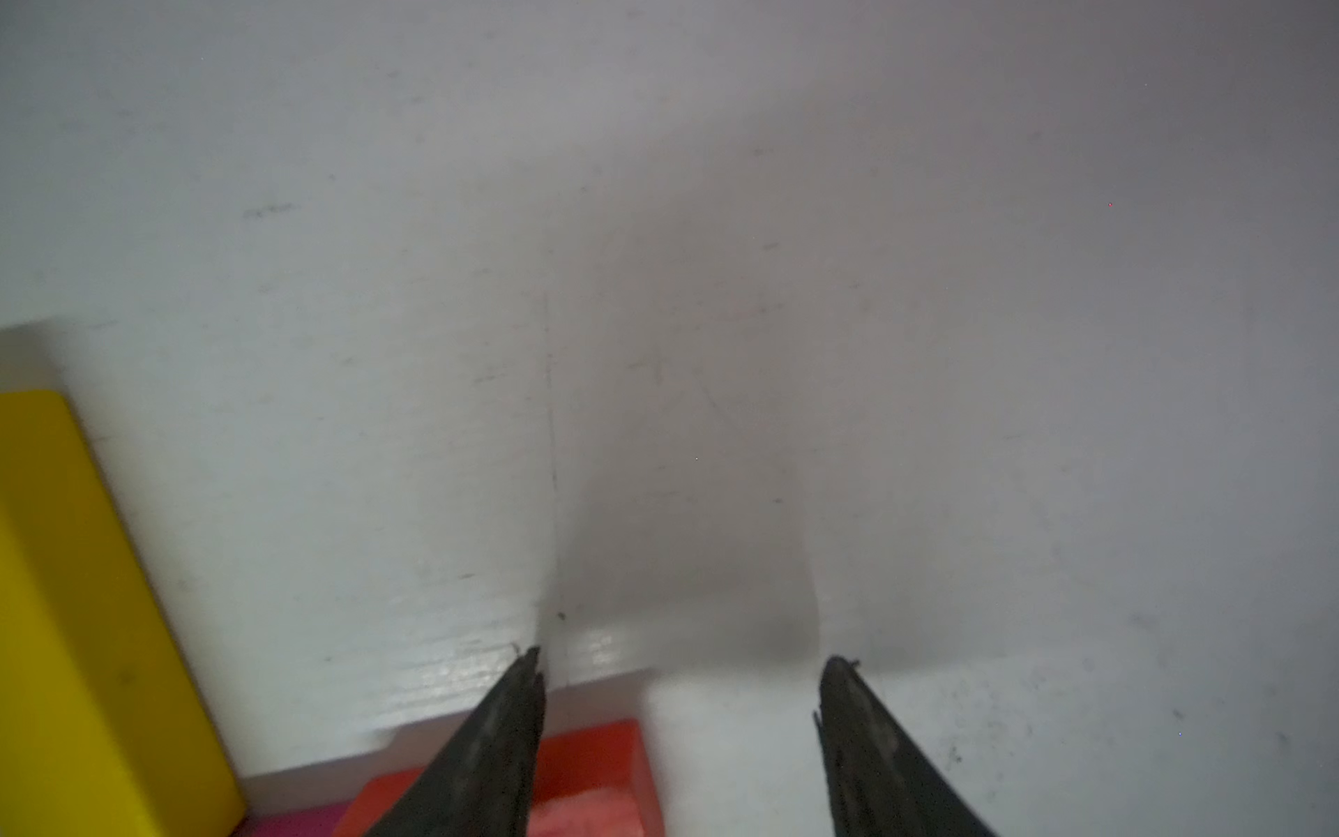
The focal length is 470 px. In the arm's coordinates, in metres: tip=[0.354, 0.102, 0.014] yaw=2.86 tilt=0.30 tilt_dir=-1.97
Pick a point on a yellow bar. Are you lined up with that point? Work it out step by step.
Yellow bar: at (114, 765)
Spot straight below the gripper: (689, 659)
Gap right in the image: about -0.105 m
Gap up in the image: about -0.007 m
Image right, in the arm's axes = (cos(yaw), sin(yaw)) = (cos(2.86), sin(2.86)) = (-0.961, 0.278)
Image up, in the arm's axes = (-sin(yaw), cos(yaw)) = (-0.278, -0.961)
Move = gap right * image right + gap up * image up = -0.105 * (-0.961, 0.278) + (-0.007) * (-0.278, -0.961) = (0.103, -0.022) m
New position = tip + move = (0.354, 0.102) + (0.103, -0.022) = (0.457, 0.080) m
Distance to move = sqrt(0.103^2 + (-0.022)^2) = 0.105 m
Lined up (within 0.02 m)? 0.105 >= 0.02, so no
